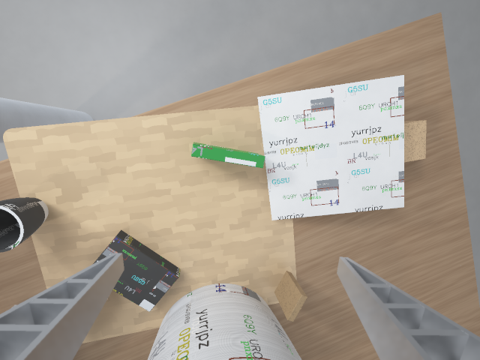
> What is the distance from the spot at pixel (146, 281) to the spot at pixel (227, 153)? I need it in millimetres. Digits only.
206
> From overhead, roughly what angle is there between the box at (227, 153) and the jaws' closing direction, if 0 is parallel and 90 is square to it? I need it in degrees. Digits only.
9
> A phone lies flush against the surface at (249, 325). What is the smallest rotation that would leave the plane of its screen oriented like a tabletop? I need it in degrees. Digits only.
84
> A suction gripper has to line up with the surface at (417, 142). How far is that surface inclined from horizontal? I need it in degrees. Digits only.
0
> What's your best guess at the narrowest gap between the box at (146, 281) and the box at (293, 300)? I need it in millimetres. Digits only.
152
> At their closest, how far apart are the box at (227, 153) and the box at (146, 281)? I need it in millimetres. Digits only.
142
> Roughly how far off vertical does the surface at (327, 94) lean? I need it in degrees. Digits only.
76
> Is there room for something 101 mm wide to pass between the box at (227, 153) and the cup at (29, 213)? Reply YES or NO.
YES
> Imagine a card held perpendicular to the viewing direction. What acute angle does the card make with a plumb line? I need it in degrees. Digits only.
76
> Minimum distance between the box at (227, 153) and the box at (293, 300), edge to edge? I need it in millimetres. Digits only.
178
